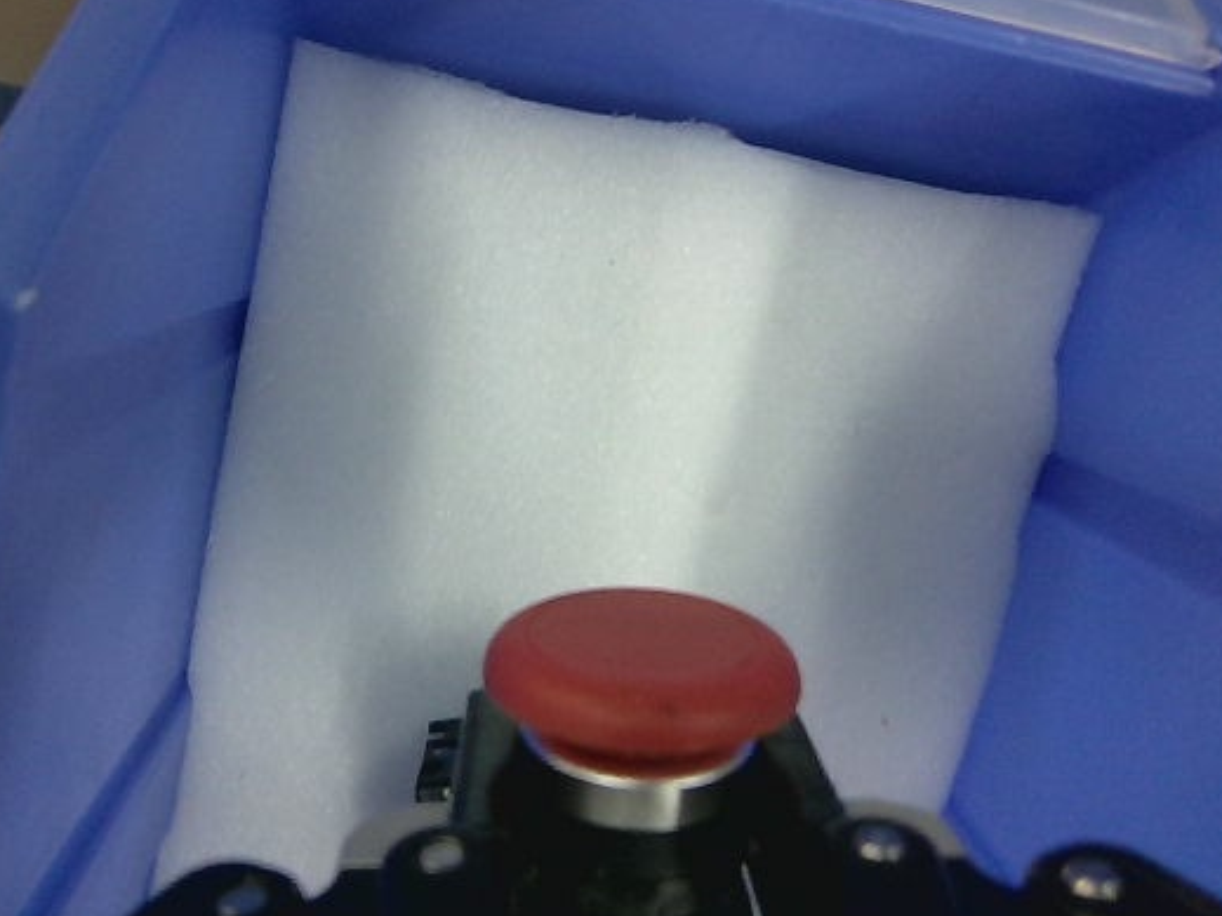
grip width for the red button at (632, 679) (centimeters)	3.9
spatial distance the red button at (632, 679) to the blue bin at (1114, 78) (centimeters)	14.2
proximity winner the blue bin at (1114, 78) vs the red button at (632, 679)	red button
